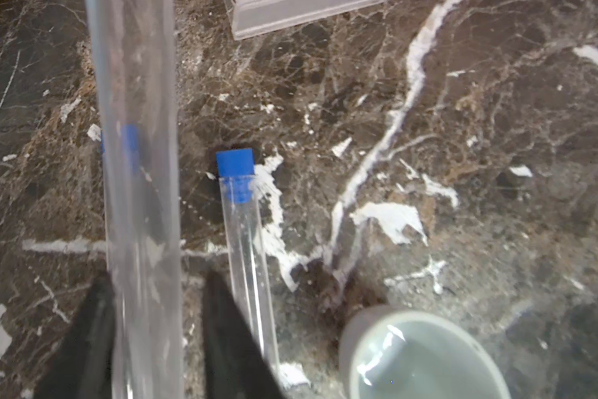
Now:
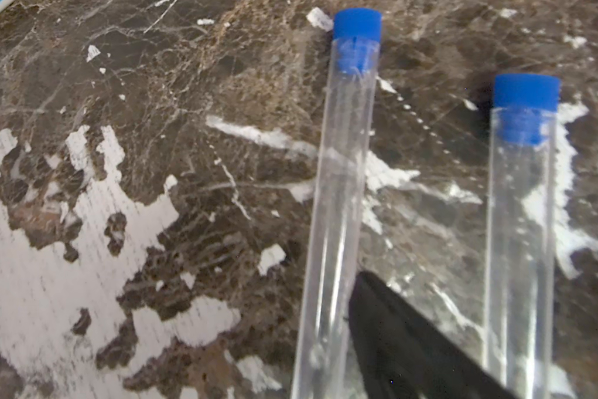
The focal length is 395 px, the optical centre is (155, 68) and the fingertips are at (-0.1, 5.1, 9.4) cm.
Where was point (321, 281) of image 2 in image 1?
[127, 359]
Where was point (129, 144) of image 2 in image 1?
out of view
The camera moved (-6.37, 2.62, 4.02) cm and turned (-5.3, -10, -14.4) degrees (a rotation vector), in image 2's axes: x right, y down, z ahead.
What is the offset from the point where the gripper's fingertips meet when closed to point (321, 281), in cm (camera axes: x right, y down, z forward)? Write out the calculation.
In image 1: (127, 359)
Lens distortion: small
With the camera's turn undone = (127, 359) rotated by (5.3, 10, 14.4) degrees = (133, 297)
Shift in x = 133 − 321 = -188 px
Pixels from centre = 133 − 155 = -22 px
Depth = (focal length × move right − pixels from centre × move ahead) / shift = (395 × (-6.37) − (-22) × 4.02) / (-188) = (-2516.15 − (-88.44)) / (-188) = -2427.71 / (-188) = 12.9 cm
Right of the camera ≈ 5.4 cm
Down from the camera ≈ 6.5 cm
Offset = (right, down, depth) − fingertips = (5.4, 6.5, 12.9) − (-0.1, 5.1, 9.4) = (5.5, 1.4, 3.5) cm
Would closing now pinch that exact spot? no
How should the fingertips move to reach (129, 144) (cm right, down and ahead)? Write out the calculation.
In image 1: out of view, so can't triangulate
Estimated depth ≈ 16.2 cm
Right of the camera ≈ -1.1 cm
Down from the camera ≈ 2.9 cm
Offset = (right, down, depth) − fingertips = (-1.1, 2.9, 16.2) − (-0.1, 5.1, 9.4) = (-1.0, -2.2, 6.8) cm
Would closing now pinch that exact spot? no
